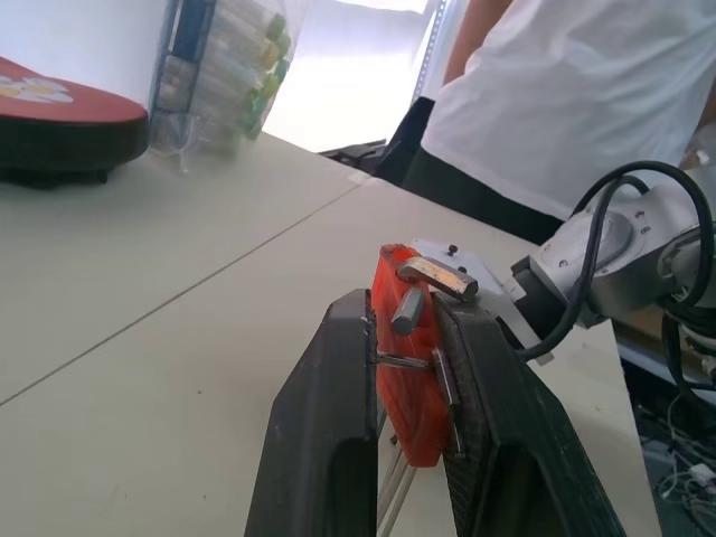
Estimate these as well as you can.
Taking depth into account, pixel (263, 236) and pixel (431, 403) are 41.9 centimetres apart.
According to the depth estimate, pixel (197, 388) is 27.7 centimetres from the camera.
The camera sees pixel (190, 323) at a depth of 32.5 centimetres.
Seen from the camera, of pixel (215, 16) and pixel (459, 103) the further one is pixel (459, 103).
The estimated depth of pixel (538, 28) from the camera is 66.3 centimetres.
